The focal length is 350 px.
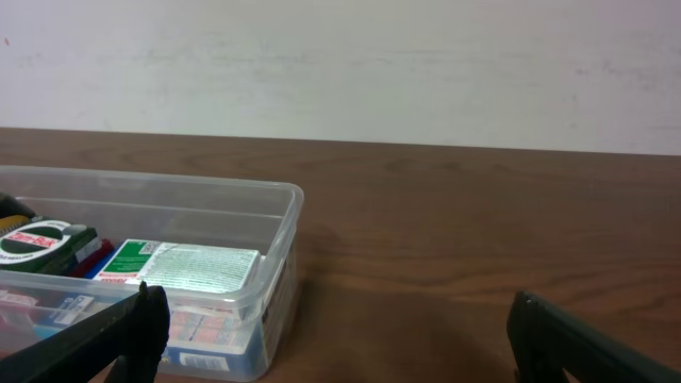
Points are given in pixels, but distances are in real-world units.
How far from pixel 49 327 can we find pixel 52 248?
0.061 metres

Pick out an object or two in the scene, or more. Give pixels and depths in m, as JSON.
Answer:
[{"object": "dark pack", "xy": [38, 239], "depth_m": 0.281}, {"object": "flat box", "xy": [182, 265], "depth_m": 0.265}, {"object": "container", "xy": [279, 245], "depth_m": 0.224}]

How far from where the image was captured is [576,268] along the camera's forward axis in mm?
340

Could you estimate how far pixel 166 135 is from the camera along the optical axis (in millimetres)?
646

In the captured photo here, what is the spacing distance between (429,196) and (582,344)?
1.319 ft

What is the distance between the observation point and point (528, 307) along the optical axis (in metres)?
0.086

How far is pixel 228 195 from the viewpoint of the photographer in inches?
12.12

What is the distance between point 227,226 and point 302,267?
0.278ft

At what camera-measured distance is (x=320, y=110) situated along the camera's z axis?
1.928 ft

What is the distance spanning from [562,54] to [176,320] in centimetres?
59.5

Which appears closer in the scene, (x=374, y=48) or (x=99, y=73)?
(x=374, y=48)

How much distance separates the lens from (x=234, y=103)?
0.600 meters

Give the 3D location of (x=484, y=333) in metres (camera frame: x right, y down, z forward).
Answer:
(0.120, 0.117, 0.279)

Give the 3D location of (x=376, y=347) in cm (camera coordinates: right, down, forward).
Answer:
(3.0, 12.4, 27.1)

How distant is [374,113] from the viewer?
0.582 meters

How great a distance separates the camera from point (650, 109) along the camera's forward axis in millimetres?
528

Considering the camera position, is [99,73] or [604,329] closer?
[604,329]

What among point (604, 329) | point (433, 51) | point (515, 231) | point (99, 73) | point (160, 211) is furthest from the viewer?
point (99, 73)
